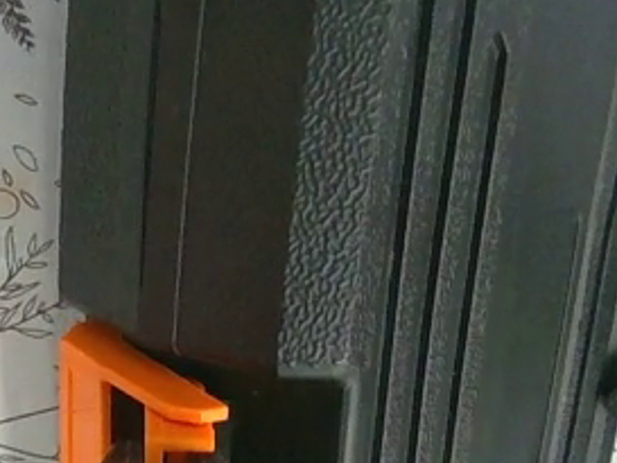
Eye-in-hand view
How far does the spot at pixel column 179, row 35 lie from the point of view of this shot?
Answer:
0.135 metres.
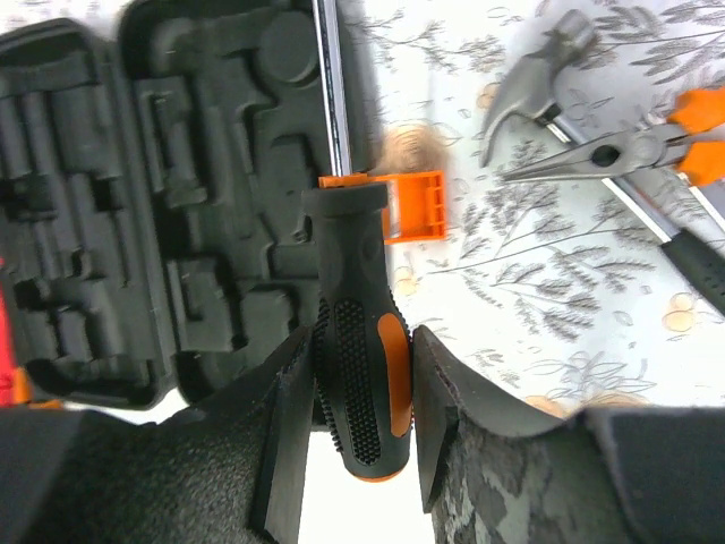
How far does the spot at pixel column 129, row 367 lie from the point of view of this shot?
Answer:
0.336 metres.
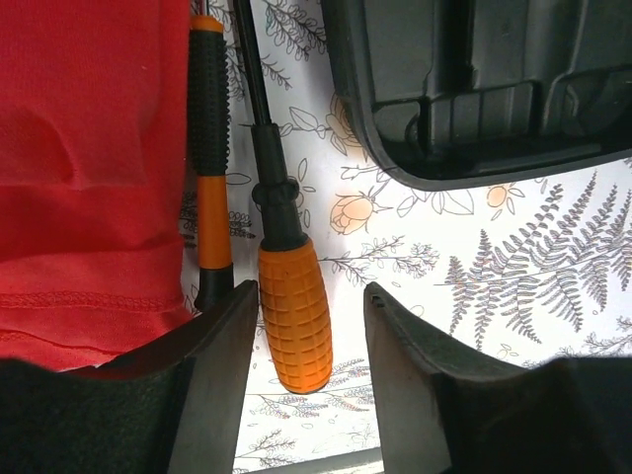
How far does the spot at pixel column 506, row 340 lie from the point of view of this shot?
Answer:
0.217 metres.
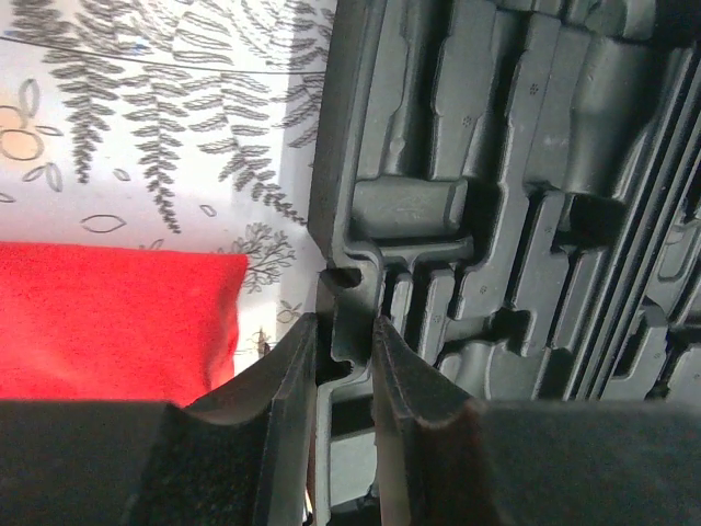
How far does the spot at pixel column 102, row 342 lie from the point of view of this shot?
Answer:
0.111 metres.
